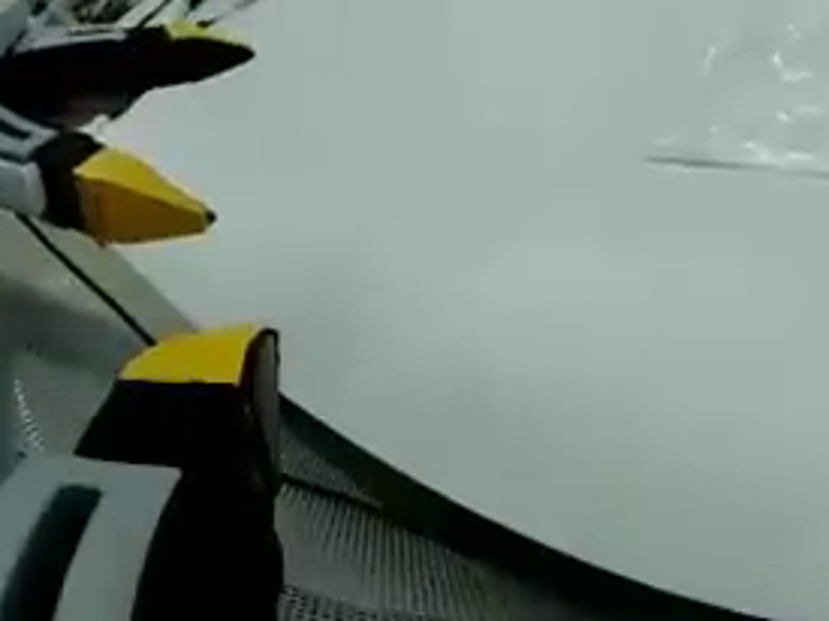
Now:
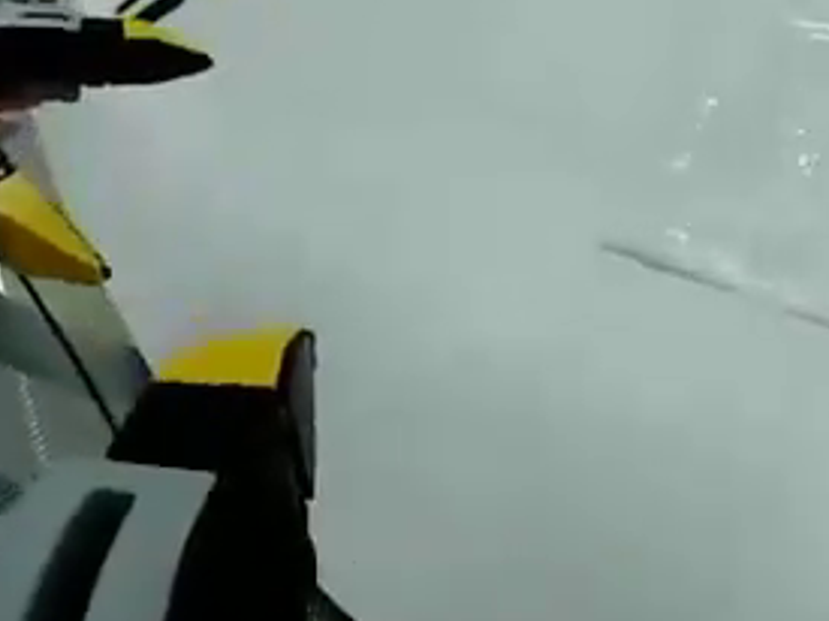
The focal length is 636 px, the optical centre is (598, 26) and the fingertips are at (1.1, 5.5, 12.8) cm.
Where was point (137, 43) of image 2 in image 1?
[183, 44]
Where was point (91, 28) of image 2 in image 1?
[137, 37]
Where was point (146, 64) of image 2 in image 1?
[193, 63]
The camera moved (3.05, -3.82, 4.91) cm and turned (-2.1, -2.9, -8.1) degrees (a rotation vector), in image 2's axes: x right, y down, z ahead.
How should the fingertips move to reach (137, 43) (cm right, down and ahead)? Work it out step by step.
In image 1: (183, 44)
Lens distortion: too large to triangulate
Depth by eye ≈ 24.0 cm
Right of the camera ≈ -21.6 cm
Down from the camera ≈ 0.8 cm
From the fingertips = (right, down, depth) − fingertips = (-21.6, 0.8, 24.0) − (1.1, 5.5, 12.8) = (-22.7, -4.7, 11.2) cm
Would closing now pinch that exact spot? no
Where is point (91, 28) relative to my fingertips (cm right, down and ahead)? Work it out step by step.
In image 1: (137, 37)
Lens distortion: too large to triangulate
Depth by eye ≈ 22.5 cm
Right of the camera ≈ -23.4 cm
Down from the camera ≈ 0.1 cm
From the fingertips = (right, down, depth) − fingertips = (-23.4, 0.1, 22.5) − (1.1, 5.5, 12.8) = (-24.5, -5.4, 9.7) cm
Would closing now pinch that exact spot? no
